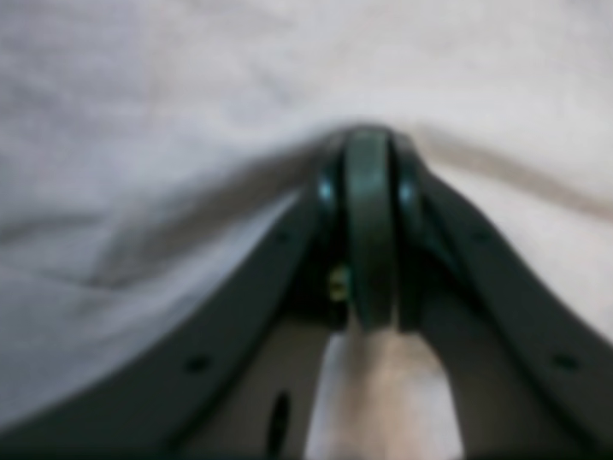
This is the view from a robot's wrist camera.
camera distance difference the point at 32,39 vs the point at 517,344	5.9 cm
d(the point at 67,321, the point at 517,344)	10.7 cm
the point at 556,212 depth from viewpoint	11.7 cm
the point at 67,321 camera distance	12.5 cm
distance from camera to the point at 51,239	12.0 cm
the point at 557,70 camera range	11.2 cm
